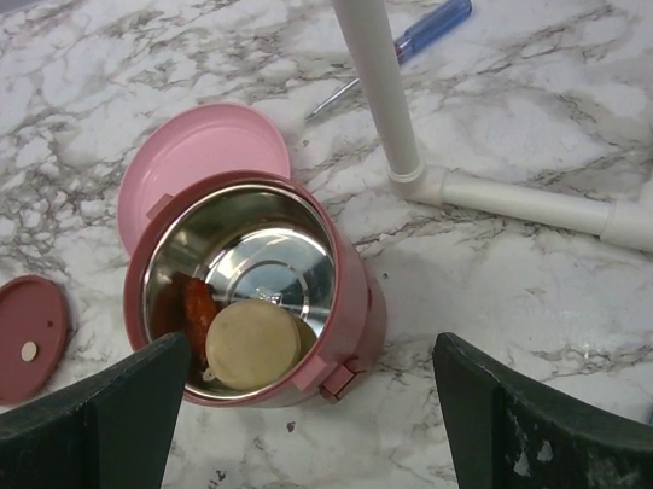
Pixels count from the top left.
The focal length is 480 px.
<question>If a printed copy of the photo were rotated by 180 degrees twice, where would the pink plate @ (215, 139) be, right or left?</question>
<answer>left</answer>
<question>Would cropping away the left half of the photo leave the pink plate @ (215, 139) in it?</question>
<answer>no</answer>
